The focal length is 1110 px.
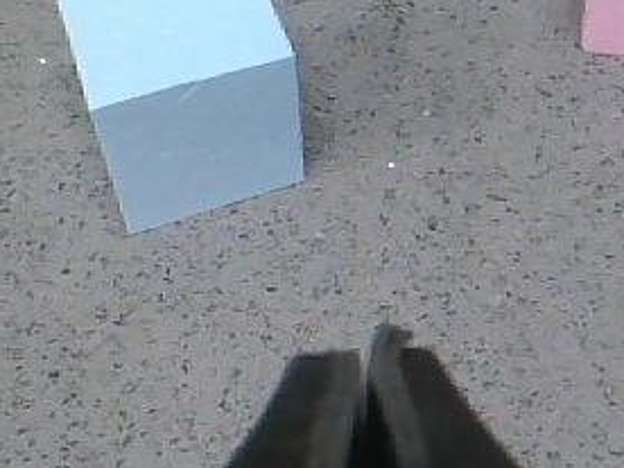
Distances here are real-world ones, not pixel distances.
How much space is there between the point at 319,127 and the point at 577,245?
0.096 m

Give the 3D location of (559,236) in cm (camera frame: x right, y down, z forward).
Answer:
(7.8, 0.1, 34.7)

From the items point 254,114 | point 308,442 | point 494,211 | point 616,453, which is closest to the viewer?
point 308,442

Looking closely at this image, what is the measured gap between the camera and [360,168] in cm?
36.8

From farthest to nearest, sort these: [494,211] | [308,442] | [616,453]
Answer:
1. [494,211]
2. [616,453]
3. [308,442]

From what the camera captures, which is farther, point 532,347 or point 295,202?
point 295,202

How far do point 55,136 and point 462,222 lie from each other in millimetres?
142

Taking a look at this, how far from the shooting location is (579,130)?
37.2 cm

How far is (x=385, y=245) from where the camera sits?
1.147ft

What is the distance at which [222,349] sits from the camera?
1.088 feet

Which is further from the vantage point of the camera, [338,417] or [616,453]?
[616,453]

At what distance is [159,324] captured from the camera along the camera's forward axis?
0.338 meters

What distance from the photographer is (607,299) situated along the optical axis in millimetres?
334

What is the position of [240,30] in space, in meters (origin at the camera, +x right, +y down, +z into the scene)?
(-0.021, -0.060, 0.323)

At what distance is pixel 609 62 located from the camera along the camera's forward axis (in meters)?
0.388

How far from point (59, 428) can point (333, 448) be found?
236 millimetres

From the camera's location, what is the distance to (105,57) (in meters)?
0.319

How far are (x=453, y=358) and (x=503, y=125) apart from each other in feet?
0.299

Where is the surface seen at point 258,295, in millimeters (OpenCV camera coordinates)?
(-16, 19, 342)

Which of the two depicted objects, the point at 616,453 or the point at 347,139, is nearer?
the point at 616,453

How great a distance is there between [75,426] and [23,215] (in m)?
0.078

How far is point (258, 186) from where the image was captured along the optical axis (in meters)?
0.359

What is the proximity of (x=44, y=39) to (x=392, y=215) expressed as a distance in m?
0.151
